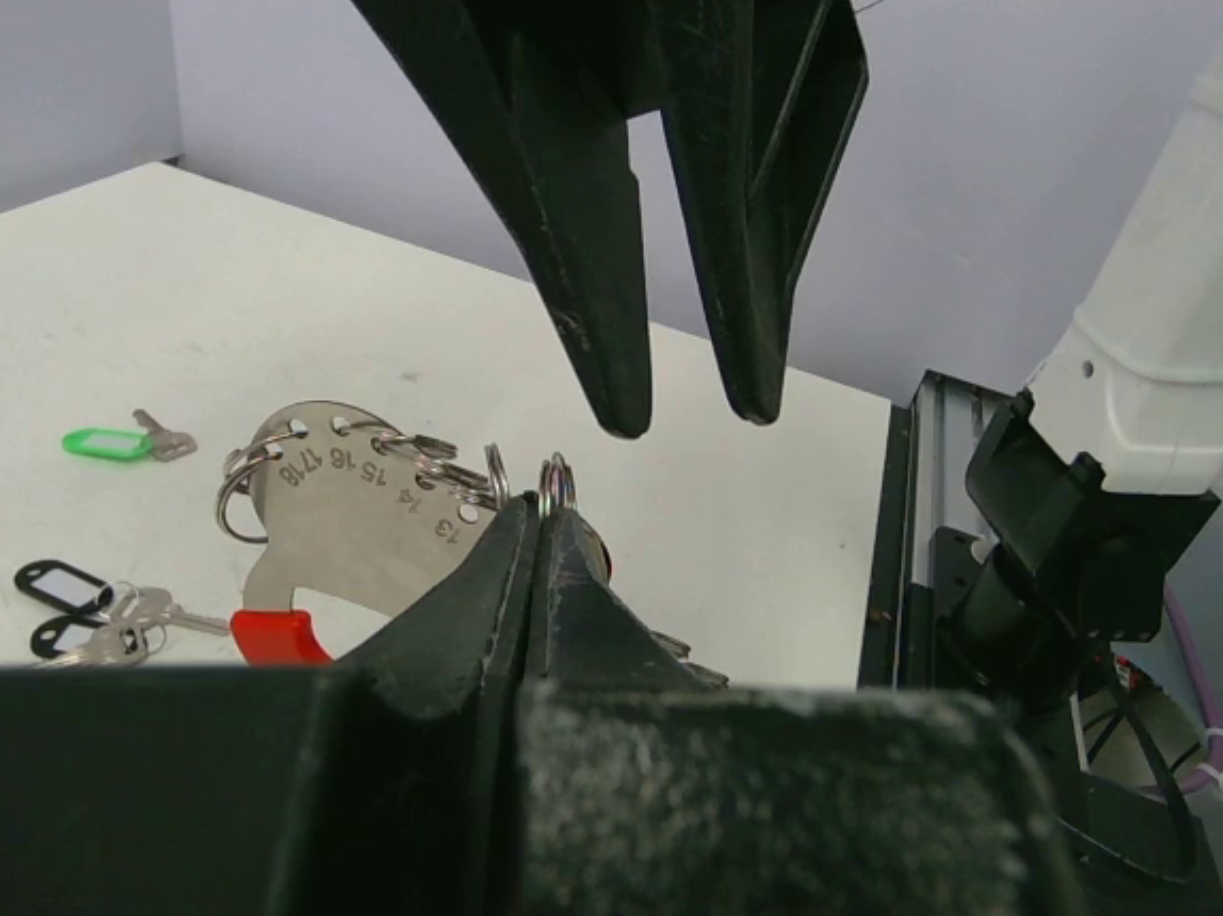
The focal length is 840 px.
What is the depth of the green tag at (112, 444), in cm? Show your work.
Physical size ~ 4.9 cm
Edges: (62, 440), (149, 447)
Apparent size = sqrt((149 - 62)**2 + (447 - 440)**2) = 87 px
Distance from the camera = focal length * physical size / apparent size = 840 * 4.9 / 87 = 47.3 cm
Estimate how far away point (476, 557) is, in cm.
11.4
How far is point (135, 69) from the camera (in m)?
0.751
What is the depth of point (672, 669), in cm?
7.7
